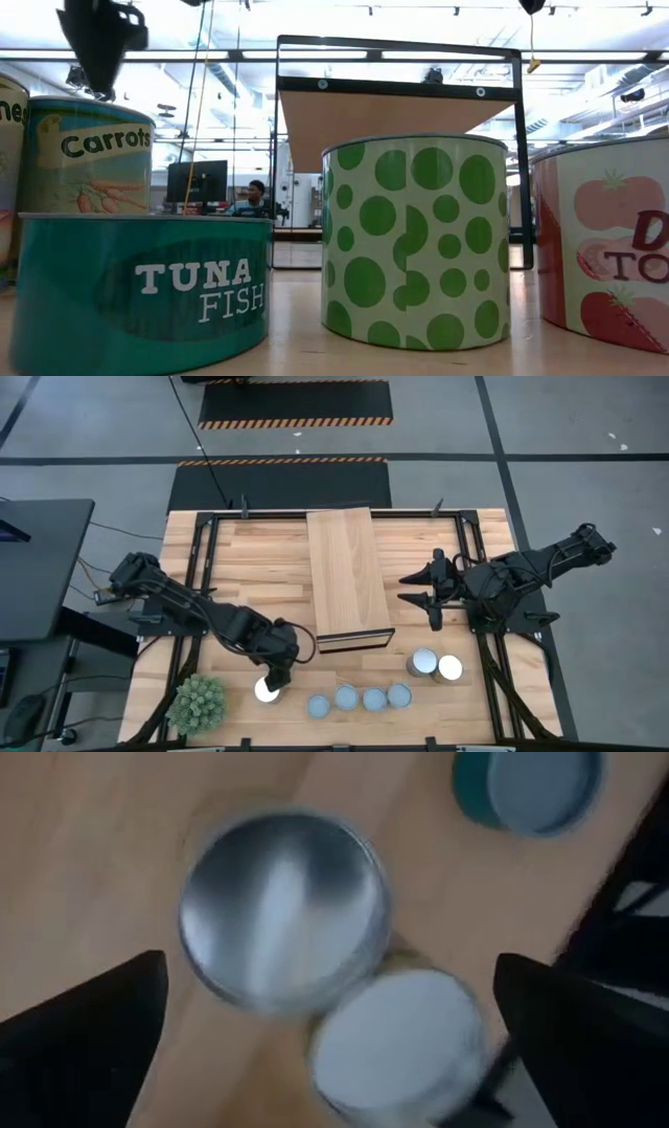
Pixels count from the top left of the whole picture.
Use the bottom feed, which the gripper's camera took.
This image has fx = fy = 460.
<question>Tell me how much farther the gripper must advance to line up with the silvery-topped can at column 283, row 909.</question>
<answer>about 40 millimeters</answer>
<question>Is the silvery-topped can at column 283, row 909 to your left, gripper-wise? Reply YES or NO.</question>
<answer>YES</answer>
